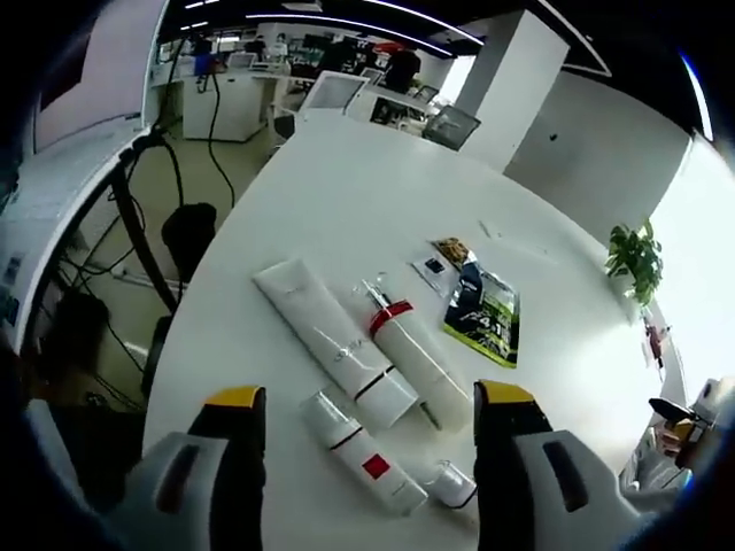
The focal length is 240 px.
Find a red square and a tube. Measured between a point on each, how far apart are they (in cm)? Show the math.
Red square: pixel (376, 465), depth ≈ 12.9 cm
Tube: pixel (330, 333), depth ≈ 19.5 cm
Gap in the image plane ≈ 9.1 cm
Depth gap = 19.5 - 12.9 = 6.6 cm
Straight-line distance = √(gap in the image plane² + depth gap²) = √(9.1² + 6.6²) = 11.2 cm
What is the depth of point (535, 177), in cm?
252.4
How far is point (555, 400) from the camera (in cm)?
23.2
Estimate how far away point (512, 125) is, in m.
2.040
